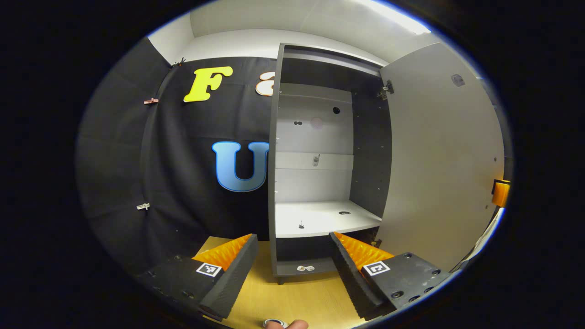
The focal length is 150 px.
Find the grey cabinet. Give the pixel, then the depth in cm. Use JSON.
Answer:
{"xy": [274, 183], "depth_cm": 31.2}

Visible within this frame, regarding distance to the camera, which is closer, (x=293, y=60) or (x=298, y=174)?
(x=293, y=60)

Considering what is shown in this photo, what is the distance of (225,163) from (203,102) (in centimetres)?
44.2

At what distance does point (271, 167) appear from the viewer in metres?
0.308

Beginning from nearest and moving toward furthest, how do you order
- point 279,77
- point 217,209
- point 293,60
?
1. point 279,77
2. point 293,60
3. point 217,209

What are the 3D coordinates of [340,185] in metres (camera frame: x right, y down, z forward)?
(0.231, 0.098, 0.647)

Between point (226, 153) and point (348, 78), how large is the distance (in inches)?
27.32

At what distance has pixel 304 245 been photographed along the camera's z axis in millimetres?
517

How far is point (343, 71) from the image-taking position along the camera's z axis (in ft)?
1.298

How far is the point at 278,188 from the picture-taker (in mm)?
611

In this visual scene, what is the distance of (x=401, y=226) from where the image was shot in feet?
0.907

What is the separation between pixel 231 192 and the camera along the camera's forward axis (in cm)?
71.3

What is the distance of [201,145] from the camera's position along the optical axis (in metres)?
0.672

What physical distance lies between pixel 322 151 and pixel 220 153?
1.664ft

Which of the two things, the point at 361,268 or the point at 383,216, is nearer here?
the point at 361,268

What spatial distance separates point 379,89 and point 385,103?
0.085 metres

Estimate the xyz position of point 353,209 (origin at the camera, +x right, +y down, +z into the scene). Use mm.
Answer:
(247, 191, 520)

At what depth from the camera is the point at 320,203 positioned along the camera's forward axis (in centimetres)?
60.4
